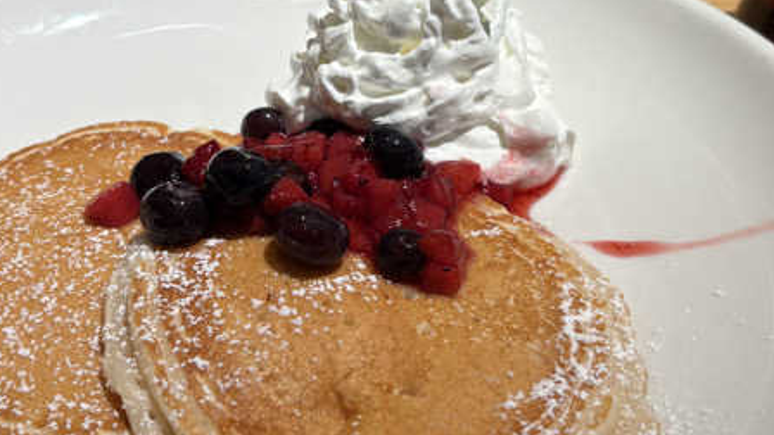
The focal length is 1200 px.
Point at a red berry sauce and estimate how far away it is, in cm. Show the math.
Pixel: (351, 197)
Edge pixels: (95, 197), (527, 214)
Span in pixels = sqrt((527 - 95)^2 + (214 - 197)^2) = 432 px
Physical span ≈ 11.3 cm
Depth = focal length * physical span / span in pixels = 1200 * 11.3 / 432 = 31.4 cm
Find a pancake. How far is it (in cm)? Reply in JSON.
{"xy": [394, 409], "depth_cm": 26.9}
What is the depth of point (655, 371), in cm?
28.1
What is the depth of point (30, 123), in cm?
35.0
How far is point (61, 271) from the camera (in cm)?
30.3
